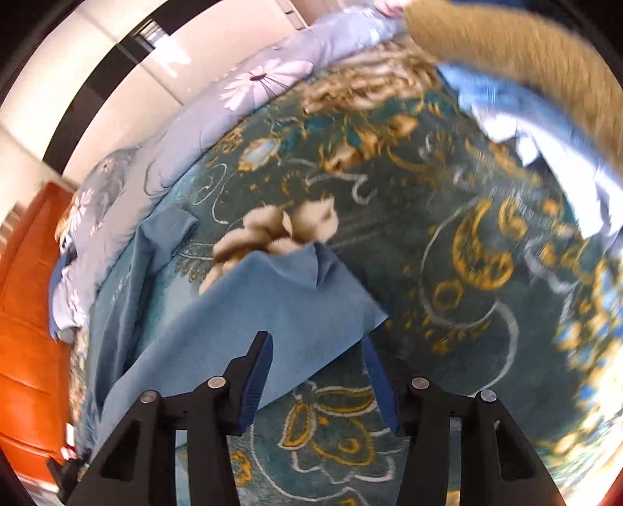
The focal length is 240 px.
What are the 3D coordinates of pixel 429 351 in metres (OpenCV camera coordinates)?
(0.063, 0.042, 0.117)

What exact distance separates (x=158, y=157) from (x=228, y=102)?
0.833ft

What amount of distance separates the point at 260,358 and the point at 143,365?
0.168 meters

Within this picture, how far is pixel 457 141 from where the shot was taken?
0.509 ft

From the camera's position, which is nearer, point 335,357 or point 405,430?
point 405,430

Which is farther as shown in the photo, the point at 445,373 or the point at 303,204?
the point at 303,204

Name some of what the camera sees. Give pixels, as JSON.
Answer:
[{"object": "brown garment", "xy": [526, 51]}, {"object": "white-blue cloth", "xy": [545, 129]}, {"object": "orange wooden bed board", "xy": [31, 311]}]

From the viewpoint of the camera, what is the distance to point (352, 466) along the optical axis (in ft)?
0.353

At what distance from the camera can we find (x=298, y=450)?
0.126m

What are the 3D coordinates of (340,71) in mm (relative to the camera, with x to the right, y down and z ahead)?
(45, -368, 316)

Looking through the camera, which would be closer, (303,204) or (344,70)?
(303,204)

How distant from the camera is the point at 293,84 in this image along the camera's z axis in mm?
355

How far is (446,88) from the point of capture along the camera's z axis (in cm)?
18.7

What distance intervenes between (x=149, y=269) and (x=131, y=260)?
0.222m

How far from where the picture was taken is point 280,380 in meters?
0.146

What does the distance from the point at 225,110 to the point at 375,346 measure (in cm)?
48.6

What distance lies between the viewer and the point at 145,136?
3.921ft

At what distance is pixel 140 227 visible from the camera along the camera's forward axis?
273 millimetres
